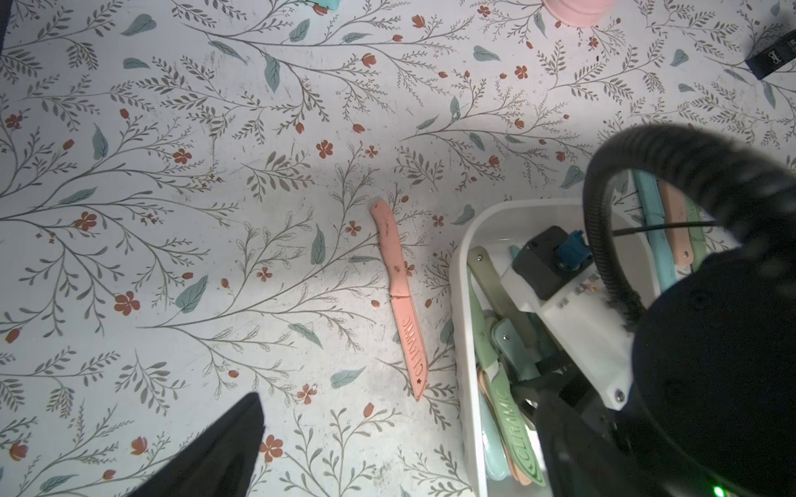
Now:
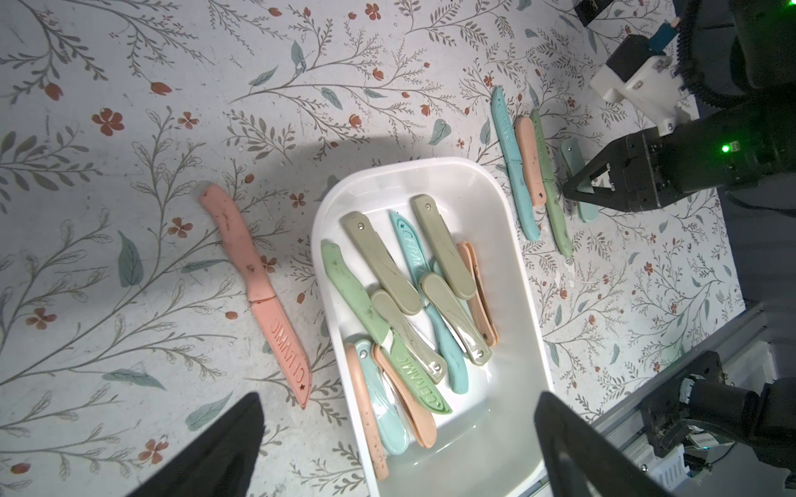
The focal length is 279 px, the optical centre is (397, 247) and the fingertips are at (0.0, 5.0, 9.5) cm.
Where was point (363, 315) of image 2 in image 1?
[477, 335]
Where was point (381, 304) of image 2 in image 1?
[495, 330]
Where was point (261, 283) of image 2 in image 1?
[402, 282]
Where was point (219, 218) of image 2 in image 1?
[382, 225]
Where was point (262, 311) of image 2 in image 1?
[399, 306]
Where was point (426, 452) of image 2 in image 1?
[519, 489]
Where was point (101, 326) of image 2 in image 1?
[294, 289]
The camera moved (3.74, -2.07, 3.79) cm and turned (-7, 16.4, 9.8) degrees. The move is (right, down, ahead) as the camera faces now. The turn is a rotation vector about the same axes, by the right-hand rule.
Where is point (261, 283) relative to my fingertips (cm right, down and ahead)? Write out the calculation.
Match in image 1: (402, 282)
Lens distortion: small
Corrected for the turn = (402, 282) rotated by (7, -16.4, -9.8) degrees = (324, 254)
Disparity in x = 324 - 261 = 63 px
Pixels from centre = 324 - 397 = -73 px
Depth = (focal length * move right - pixels from centre * move ahead) / disparity = (279 * 3.74 - (-73) * 3.79) / 63 = (1043.46 - (-276.67)) / 63 = 1320.13 / 63 = 21.0 cm
Right of the camera ≈ -10.3 cm
Down from the camera ≈ 2.5 cm
Offset = (right, down, depth) - fingertips = (-10.3, 2.5, 21.0) - (0.0, 5.0, 9.5) = (-10.3, -2.5, 11.5) cm
Would the fingertips close on that exact spot? no
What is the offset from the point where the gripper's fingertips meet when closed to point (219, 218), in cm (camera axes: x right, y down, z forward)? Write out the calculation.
Match in image 1: (382, 225)
Lens distortion: small
Corrected for the turn = (382, 225) rotated by (7, -16.4, -9.8) degrees = (291, 198)
Disparity in x = 291 - 219 = 72 px
Pixels from centre = 291 - 397 = -106 px
Depth = (focal length * move right - pixels from centre * move ahead) / disparity = (279 * 3.74 - (-106) * 3.79) / 72 = (1043.46 - (-401.74)) / 72 = 1445.2 / 72 = 20.1 cm
Right of the camera = (x - centre x) * depth / focal length = (219 - 397) * 20.1 / 279 = -12.8 cm
Down from the camera = (y - centre y) * depth / focal length = (218 - 247) * 20.1 / 279 = -2.1 cm
Offset = (right, down, depth) - fingertips = (-12.8, -2.1, 20.1) - (0.0, 5.0, 9.5) = (-12.8, -7.1, 10.6) cm
Would the fingertips close on that exact spot? no
